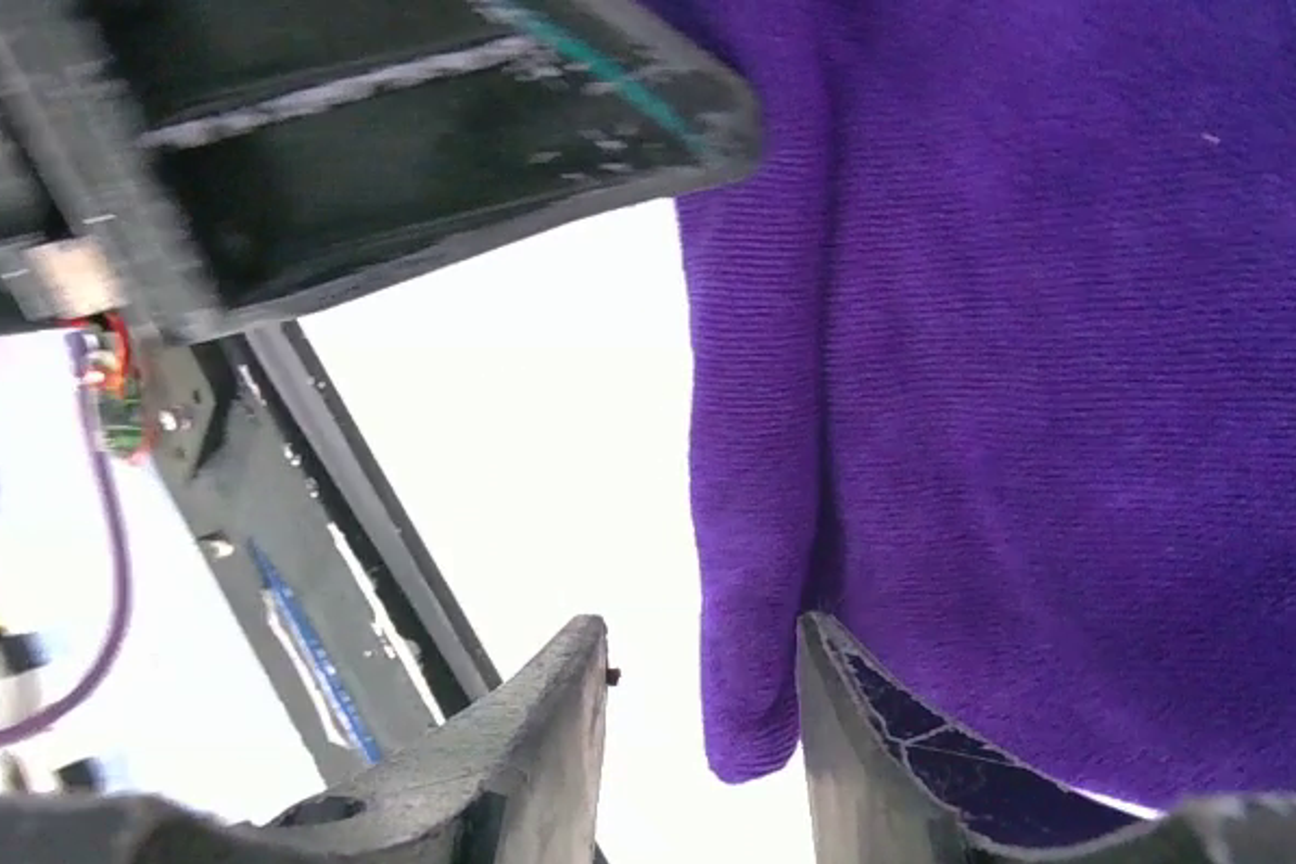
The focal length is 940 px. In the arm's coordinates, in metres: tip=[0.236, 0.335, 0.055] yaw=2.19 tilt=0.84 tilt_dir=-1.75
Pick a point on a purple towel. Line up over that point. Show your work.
Purple towel: pixel (1164, 270)
Where the gripper would land: (754, 600)
Gap right in the image ≈ 0.055 m
Gap up in the image ≈ 0.057 m
Image right, in the arm's axes = (cos(yaw), sin(yaw)) = (cos(2.19), sin(2.19)) = (-0.580, 0.814)
Image up, in the arm's axes = (-sin(yaw), cos(yaw)) = (-0.814, -0.580)
Move = gap right × image right + gap up × image up = 0.055 × (-0.580, 0.814) + 0.057 × (-0.814, -0.580) = (-0.078, 0.012) m
New position = tip + move = (0.236, 0.335) + (-0.078, 0.012) = (0.158, 0.347) m
Length of the move = √((-0.078)² + 0.012²) = 0.079 m
Lined up before moving (within 0.02 m)? 0.079 ≥ 0.02, so no
